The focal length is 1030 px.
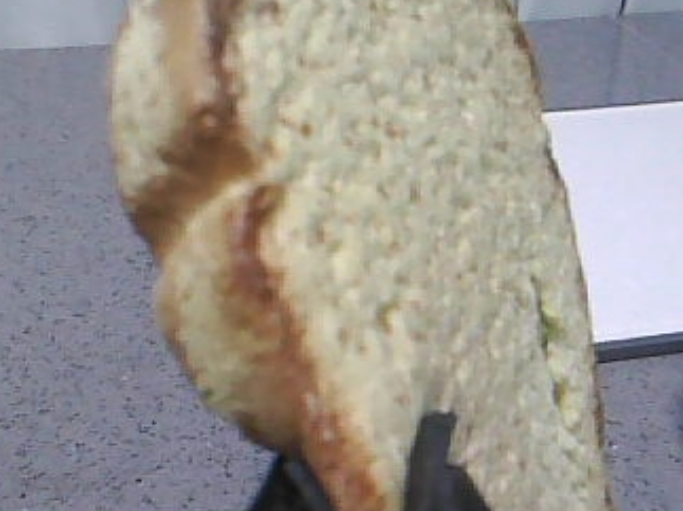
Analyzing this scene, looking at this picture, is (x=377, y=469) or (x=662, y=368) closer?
(x=377, y=469)

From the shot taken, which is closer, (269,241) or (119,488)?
(269,241)

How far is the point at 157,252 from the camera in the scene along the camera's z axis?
0.120 m

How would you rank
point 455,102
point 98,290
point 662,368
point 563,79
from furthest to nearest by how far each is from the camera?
point 563,79 → point 98,290 → point 662,368 → point 455,102

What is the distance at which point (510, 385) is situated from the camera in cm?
14.8

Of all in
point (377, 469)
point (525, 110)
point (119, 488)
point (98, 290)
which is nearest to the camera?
point (377, 469)

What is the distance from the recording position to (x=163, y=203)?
4.61 inches

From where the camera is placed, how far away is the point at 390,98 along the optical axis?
136 millimetres

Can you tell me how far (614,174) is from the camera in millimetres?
597

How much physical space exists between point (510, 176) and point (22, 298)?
1.223 ft

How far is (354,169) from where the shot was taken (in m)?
0.125

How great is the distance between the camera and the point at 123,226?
1.793 feet

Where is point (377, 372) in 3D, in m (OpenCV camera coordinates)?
(0.004, 0.013, 0.116)

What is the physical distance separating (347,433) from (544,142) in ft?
0.269

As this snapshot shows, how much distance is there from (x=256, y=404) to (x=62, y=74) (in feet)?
2.090

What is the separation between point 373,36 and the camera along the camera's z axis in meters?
0.136

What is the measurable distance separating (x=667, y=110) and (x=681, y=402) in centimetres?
29.3

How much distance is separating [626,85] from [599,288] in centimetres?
27.7

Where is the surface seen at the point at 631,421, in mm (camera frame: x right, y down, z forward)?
(120, 69, 423)

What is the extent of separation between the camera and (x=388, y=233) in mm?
127

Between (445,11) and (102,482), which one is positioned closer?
(445,11)

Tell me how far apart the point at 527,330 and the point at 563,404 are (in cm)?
1.7

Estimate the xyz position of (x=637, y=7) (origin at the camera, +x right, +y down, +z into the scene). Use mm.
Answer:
(243, -203, 854)
